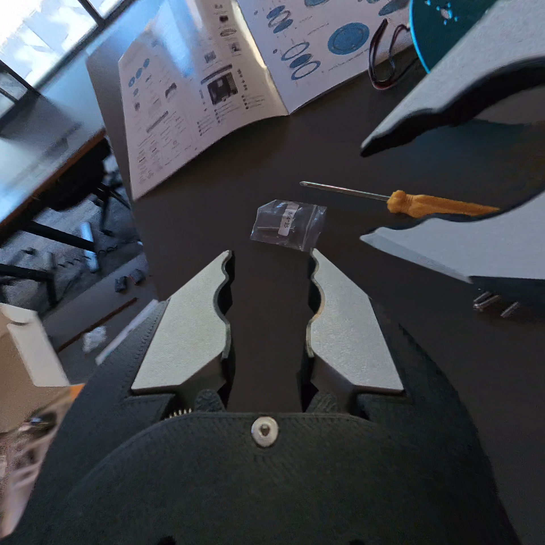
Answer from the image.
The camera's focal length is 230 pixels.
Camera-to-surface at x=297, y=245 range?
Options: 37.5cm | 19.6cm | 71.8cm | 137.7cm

19.6cm

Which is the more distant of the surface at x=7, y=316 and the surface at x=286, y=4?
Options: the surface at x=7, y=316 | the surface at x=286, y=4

the surface at x=7, y=316

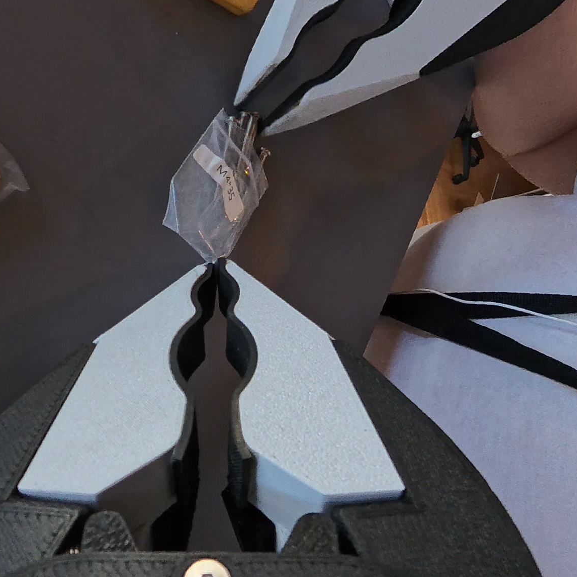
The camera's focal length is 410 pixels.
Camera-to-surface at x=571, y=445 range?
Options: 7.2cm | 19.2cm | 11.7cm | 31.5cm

19.2cm

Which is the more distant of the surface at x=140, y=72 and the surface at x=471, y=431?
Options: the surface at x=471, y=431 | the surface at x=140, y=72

the surface at x=471, y=431

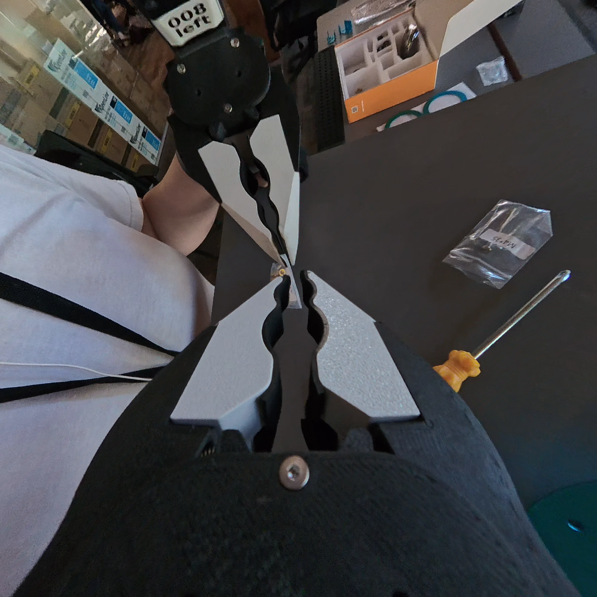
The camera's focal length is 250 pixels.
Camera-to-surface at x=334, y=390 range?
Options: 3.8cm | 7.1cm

7.1cm

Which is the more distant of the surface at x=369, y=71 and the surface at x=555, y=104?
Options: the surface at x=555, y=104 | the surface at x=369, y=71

the surface at x=369, y=71

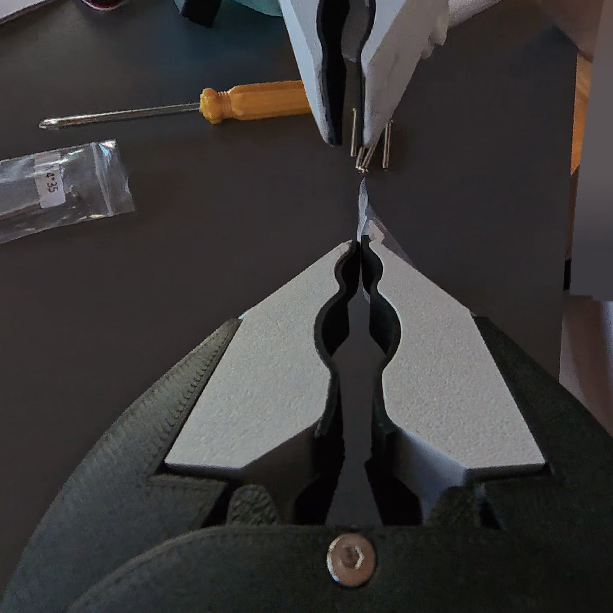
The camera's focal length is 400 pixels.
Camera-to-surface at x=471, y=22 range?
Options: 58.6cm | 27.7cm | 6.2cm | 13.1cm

27.7cm

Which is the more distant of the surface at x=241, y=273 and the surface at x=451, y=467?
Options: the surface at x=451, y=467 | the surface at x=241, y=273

the surface at x=241, y=273

